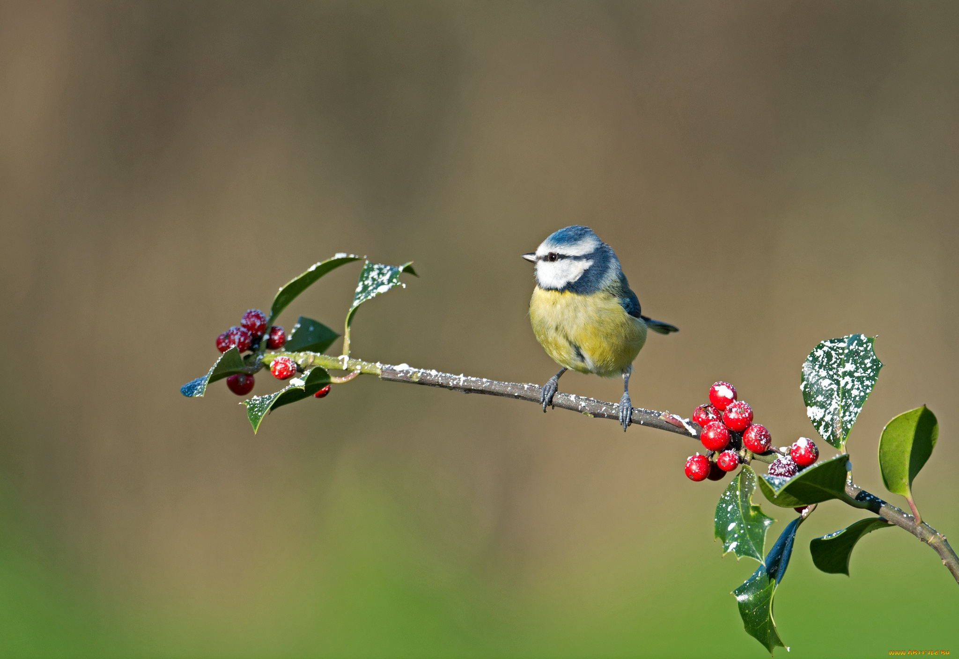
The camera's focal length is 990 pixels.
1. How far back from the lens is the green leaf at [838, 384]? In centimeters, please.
About 41.3 centimeters from the camera.
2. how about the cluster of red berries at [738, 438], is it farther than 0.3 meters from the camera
yes
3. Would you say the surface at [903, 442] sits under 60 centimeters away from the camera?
yes
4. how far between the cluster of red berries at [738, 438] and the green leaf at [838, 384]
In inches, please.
About 1.9 inches, straight-line.
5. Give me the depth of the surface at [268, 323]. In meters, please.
0.494 meters.
